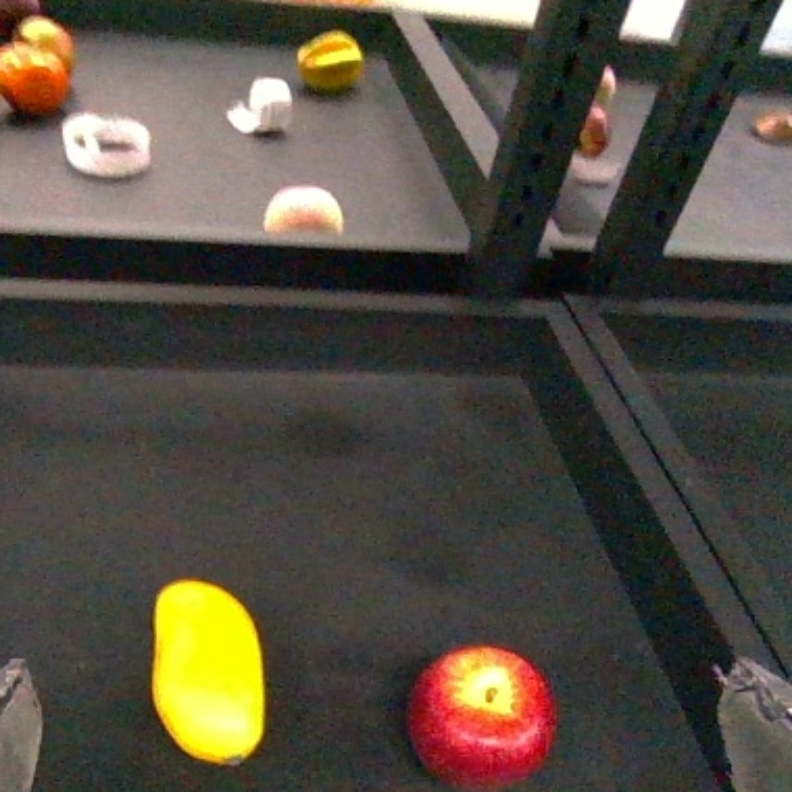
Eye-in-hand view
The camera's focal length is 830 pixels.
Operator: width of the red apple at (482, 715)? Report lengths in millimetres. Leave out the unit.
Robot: 80
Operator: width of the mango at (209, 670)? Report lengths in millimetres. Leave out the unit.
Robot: 64
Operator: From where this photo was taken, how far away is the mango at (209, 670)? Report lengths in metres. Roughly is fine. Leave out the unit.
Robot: 0.46
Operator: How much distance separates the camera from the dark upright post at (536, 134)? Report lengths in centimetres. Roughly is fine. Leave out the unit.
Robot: 64
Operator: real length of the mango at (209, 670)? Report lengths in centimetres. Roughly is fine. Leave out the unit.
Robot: 11
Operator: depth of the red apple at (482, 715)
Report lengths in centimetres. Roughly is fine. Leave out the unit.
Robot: 44
